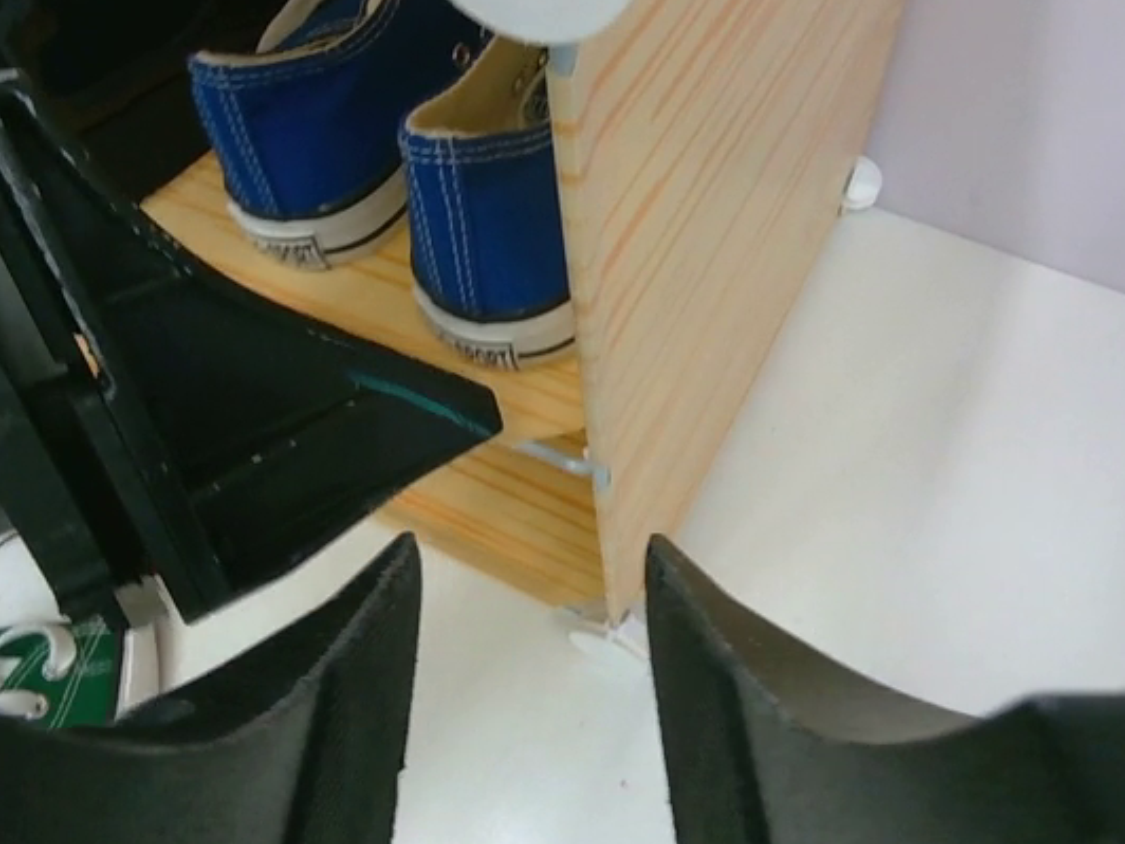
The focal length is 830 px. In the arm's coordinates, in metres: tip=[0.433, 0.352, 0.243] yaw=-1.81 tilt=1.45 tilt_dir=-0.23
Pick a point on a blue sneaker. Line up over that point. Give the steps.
Blue sneaker: at (303, 113)
Going straight down, the gripper lands at: (581, 794)
Offset right in the picture: about -0.073 m
Offset up in the picture: about 0.161 m
Picture right, in the arm's axes = (cos(yaw), sin(yaw)) = (cos(-1.81), sin(-1.81)) = (-0.237, -0.972)
Picture up, in the arm's axes = (-sin(yaw), cos(yaw)) = (0.972, -0.237)
Move = offset right * picture right + offset up * picture up = -0.073 * (-0.237, -0.972) + 0.161 * (0.972, -0.237) = (0.174, 0.033) m
New position = tip + move = (0.433, 0.352) + (0.174, 0.033) = (0.607, 0.385) m
Length of the move = sqrt(0.174^2 + 0.033^2) = 0.177 m
Lined up already (within 0.02 m)? 0.177 >= 0.02, so no
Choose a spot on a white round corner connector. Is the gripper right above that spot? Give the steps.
White round corner connector: at (868, 176)
Going straight down, the gripper lands at: (581, 794)
Offset right in the picture: about 0.176 m
Offset up in the picture: about 0.324 m
Picture right, in the arm's axes = (cos(yaw), sin(yaw)) = (cos(-1.81), sin(-1.81)) = (-0.237, -0.972)
Picture up, in the arm's axes = (-sin(yaw), cos(yaw)) = (0.972, -0.237)
Move = offset right * picture right + offset up * picture up = 0.176 * (-0.237, -0.972) + 0.324 * (0.972, -0.237) = (0.273, -0.248) m
New position = tip + move = (0.433, 0.352) + (0.273, -0.248) = (0.706, 0.104) m
Length of the move = sqrt(0.273^2 + (-0.248)^2) = 0.369 m
Lined up (within 0.02 m)? 0.369 >= 0.02, so no
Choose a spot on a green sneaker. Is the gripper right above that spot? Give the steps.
Green sneaker: at (60, 673)
Going straight down, the gripper lands at: (581, 794)
Offset right in the picture: about -0.214 m
Offset up in the picture: about 0.042 m
Picture right, in the arm's axes = (cos(yaw), sin(yaw)) = (cos(-1.81), sin(-1.81)) = (-0.237, -0.972)
Picture up, in the arm's axes = (-sin(yaw), cos(yaw)) = (0.972, -0.237)
Move = offset right * picture right + offset up * picture up = -0.214 * (-0.237, -0.972) + 0.042 * (0.972, -0.237) = (0.092, 0.198) m
New position = tip + move = (0.433, 0.352) + (0.092, 0.198) = (0.525, 0.550) m
Length of the move = sqrt(0.092^2 + 0.198^2) = 0.218 m
Lined up (within 0.02 m)? 0.218 >= 0.02, so no
